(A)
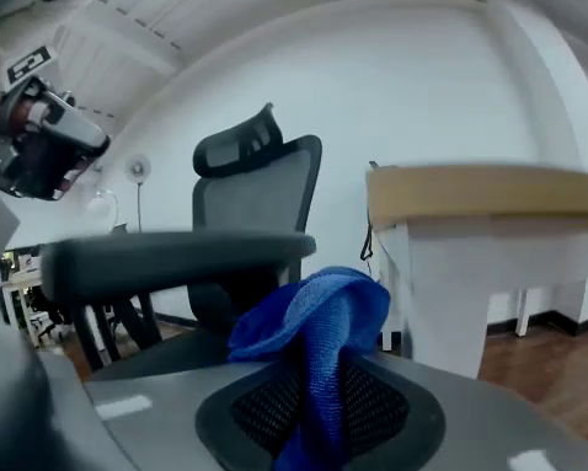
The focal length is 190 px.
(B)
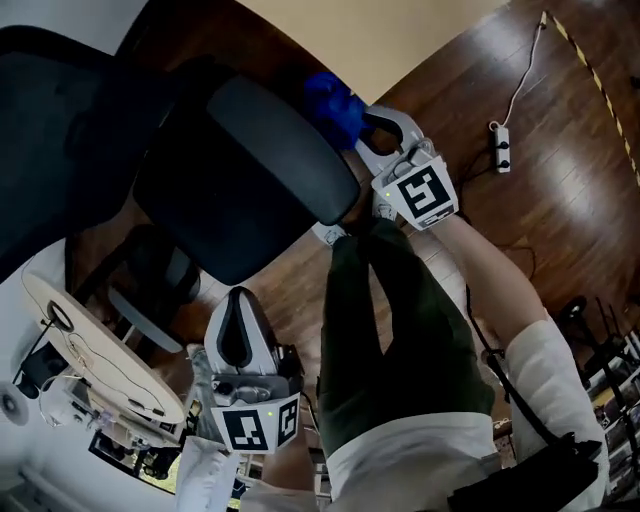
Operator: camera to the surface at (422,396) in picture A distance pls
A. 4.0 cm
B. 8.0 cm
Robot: A.
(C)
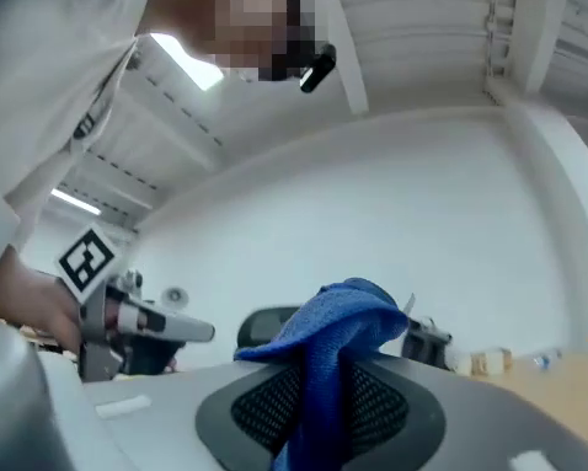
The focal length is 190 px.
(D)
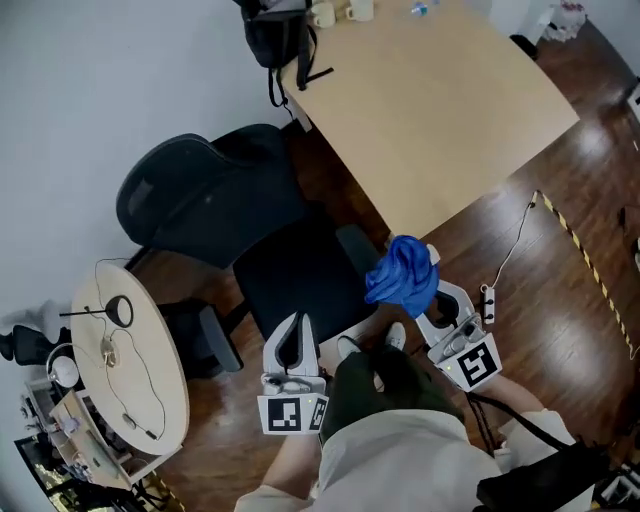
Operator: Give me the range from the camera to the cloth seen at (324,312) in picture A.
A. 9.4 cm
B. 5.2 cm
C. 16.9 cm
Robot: A.
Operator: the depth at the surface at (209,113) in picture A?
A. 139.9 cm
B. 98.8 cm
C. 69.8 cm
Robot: A.
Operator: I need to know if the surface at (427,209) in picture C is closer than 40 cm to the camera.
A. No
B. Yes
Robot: A.
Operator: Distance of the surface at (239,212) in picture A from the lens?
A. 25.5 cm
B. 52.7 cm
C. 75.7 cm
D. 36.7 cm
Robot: B.
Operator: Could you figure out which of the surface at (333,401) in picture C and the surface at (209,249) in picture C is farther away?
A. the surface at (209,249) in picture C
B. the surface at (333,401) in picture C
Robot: A.
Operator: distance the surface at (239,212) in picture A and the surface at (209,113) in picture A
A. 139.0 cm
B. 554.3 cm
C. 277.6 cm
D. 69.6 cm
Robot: A.
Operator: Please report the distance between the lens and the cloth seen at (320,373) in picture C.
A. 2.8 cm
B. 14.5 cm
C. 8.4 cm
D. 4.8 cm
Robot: C.
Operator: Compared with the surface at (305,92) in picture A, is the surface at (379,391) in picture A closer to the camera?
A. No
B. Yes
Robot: B.
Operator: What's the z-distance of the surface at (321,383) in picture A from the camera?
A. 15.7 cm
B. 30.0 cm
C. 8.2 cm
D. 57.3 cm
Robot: C.
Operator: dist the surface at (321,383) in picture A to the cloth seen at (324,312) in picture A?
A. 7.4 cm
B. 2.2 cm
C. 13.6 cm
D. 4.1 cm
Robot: D.
